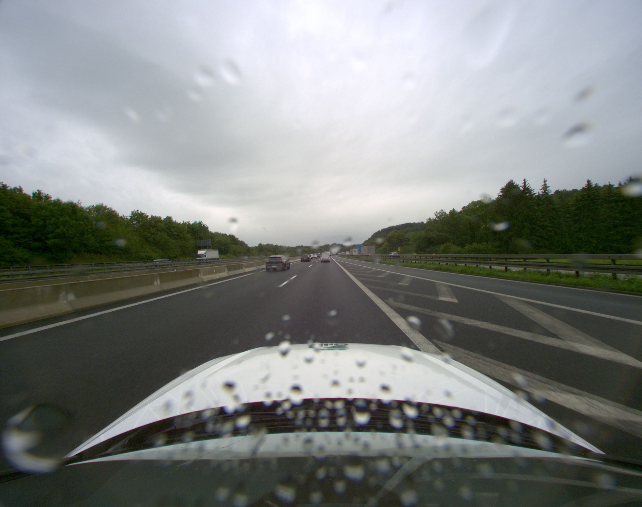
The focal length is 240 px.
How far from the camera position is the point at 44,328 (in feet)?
17.1

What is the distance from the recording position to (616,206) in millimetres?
47704

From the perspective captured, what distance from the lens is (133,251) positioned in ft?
176

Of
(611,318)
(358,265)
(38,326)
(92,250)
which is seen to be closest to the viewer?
(611,318)

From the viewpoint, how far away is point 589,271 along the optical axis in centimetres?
1027

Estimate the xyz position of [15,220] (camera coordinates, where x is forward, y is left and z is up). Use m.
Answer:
(33.89, 43.69, 4.34)

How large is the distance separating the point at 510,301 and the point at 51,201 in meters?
66.1

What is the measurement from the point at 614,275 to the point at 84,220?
60.7 meters

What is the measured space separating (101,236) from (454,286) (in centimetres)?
6559

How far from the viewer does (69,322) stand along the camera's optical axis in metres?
5.67

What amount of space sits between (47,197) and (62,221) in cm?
1151

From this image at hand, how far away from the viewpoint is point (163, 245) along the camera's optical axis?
2513 inches

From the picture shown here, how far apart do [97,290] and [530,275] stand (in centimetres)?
1825

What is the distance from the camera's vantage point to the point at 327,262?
1707 inches

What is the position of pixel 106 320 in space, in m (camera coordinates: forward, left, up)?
(5.72, 5.23, -1.61)

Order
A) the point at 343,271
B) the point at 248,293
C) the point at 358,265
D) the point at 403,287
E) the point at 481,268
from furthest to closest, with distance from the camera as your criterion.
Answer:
1. the point at 358,265
2. the point at 343,271
3. the point at 481,268
4. the point at 403,287
5. the point at 248,293

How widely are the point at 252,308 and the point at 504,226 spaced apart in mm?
71451

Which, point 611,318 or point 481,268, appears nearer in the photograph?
point 611,318

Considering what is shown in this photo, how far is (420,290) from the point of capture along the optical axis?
957 cm

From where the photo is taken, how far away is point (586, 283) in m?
9.61

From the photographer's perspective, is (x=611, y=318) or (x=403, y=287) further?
(x=403, y=287)

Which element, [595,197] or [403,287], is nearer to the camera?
[403,287]

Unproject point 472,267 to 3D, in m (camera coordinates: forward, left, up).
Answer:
(19.47, -11.93, -1.21)
